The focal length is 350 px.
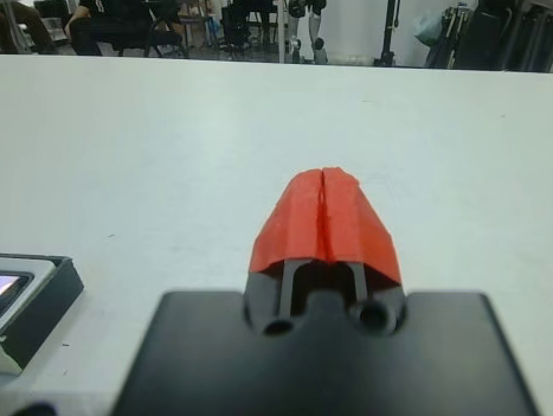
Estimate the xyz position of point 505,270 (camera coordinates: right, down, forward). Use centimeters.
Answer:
(12.2, 3.4, 17.5)

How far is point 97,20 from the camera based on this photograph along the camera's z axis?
201.4cm

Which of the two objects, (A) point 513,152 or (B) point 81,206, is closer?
(B) point 81,206

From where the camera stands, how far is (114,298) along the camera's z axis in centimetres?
17.9

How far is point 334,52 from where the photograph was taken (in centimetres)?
242.4

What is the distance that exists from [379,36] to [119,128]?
233.7 cm

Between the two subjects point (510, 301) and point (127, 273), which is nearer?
point (510, 301)

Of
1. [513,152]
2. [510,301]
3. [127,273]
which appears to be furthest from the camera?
[513,152]

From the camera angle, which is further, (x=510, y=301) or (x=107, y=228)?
(x=107, y=228)

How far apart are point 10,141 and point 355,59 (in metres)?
2.39

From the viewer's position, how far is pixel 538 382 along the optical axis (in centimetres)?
12.5

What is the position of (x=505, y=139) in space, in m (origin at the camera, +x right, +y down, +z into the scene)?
(0.221, -0.067, 0.319)

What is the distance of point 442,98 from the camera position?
0.43m

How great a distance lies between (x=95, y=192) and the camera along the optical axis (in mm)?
267

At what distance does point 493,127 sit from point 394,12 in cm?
207.6

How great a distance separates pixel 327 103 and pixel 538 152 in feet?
0.76

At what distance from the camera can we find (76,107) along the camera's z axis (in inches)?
17.09

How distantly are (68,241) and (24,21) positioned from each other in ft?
9.29

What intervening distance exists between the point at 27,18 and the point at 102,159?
271.2cm

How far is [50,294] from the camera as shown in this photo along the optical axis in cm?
16.5

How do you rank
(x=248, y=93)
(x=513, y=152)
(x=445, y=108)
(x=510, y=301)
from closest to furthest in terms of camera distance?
(x=510, y=301)
(x=513, y=152)
(x=445, y=108)
(x=248, y=93)

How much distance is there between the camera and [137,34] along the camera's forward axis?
6.815 ft

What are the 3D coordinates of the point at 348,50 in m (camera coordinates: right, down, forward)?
(0.496, -1.081, 2.386)
